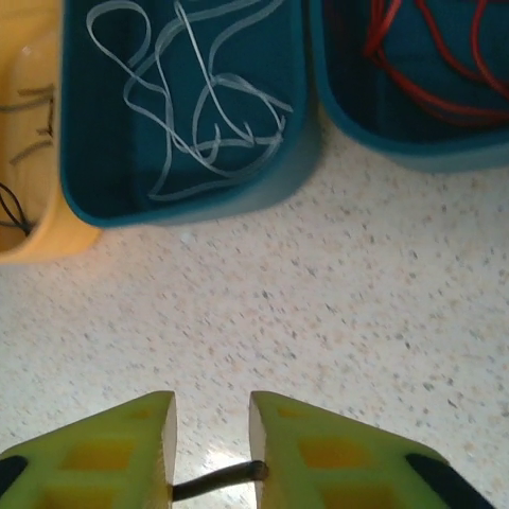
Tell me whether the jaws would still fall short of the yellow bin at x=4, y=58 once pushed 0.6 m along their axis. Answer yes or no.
no
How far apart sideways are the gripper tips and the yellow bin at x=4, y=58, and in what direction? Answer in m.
left 0.202 m
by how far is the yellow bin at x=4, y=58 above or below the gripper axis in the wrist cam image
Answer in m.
up 0.070 m
